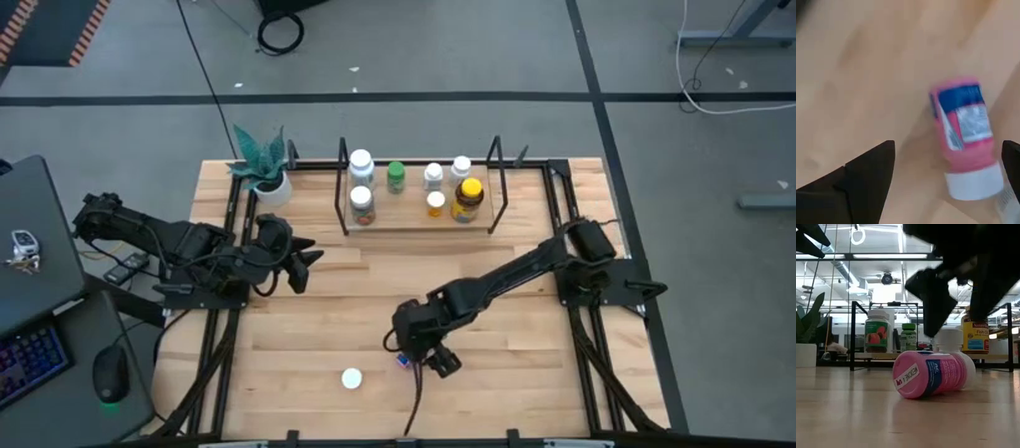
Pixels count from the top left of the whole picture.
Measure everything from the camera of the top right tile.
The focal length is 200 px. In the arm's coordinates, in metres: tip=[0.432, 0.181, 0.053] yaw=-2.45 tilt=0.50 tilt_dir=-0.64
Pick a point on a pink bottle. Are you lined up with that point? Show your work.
Pink bottle: pixel (961, 124)
Where the gripper would land: (953, 145)
Error right in the picture ~ 0.006 m
Error up in the picture ~ 0.015 m
Picture right, in the arm's axes = (cos(yaw), sin(yaw)) = (cos(-2.45), sin(-2.45)) = (-0.770, -0.638)
Picture up, in the arm's axes = (-sin(yaw), cos(yaw)) = (0.638, -0.770)
Move = error right * picture right + error up * picture up = 0.006 * (-0.770, -0.638) + 0.015 * (0.638, -0.770) = (0.005, -0.015) m
New position = tip + move = (0.432, 0.181) + (0.005, -0.015) = (0.437, 0.166) m
Distance to move = sqrt(0.005**2 + (-0.015)**2) = 0.016 m
Lined up (within 0.02 m)? 0.016 < 0.02, so yes
